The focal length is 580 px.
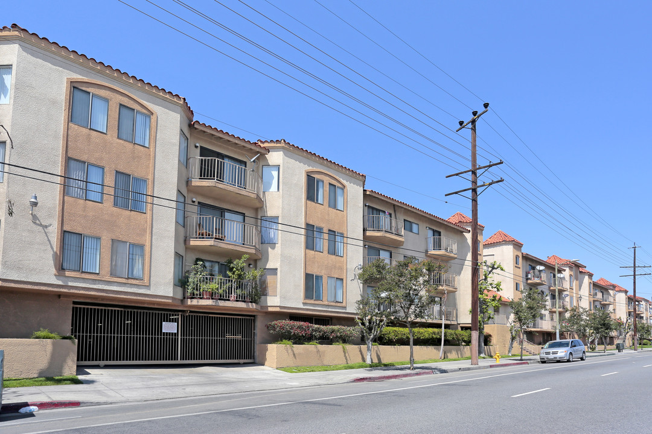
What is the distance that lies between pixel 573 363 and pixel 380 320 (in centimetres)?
1380

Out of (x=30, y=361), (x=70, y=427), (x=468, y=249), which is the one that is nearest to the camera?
(x=70, y=427)

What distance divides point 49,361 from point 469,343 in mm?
30706

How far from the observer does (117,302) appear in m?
21.9

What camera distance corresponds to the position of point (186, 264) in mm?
25031

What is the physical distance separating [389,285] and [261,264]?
6223 mm

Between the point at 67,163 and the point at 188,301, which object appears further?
the point at 188,301

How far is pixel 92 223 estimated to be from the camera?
2036 cm

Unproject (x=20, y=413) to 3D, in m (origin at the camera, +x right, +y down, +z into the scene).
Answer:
(-7.03, 4.53, 13.27)

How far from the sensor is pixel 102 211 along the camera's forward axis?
2075 centimetres

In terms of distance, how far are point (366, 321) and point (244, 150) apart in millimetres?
10327

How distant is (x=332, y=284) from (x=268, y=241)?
4.71 meters

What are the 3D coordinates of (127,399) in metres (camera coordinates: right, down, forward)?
(-5.46, 5.03, 15.85)

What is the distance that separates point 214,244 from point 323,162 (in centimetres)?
869

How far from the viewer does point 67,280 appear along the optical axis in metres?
19.4

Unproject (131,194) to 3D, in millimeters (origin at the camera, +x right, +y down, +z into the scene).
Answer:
(-7385, -861, 21906)

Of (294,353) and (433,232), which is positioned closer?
(294,353)

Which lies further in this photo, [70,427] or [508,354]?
[508,354]

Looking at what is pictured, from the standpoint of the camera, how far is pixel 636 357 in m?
44.9

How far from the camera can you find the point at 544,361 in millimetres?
38094

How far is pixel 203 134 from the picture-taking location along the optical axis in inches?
1035

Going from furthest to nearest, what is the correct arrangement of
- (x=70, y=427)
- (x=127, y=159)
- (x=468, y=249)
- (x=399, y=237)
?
(x=468, y=249)
(x=399, y=237)
(x=127, y=159)
(x=70, y=427)

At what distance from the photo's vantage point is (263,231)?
2830 cm
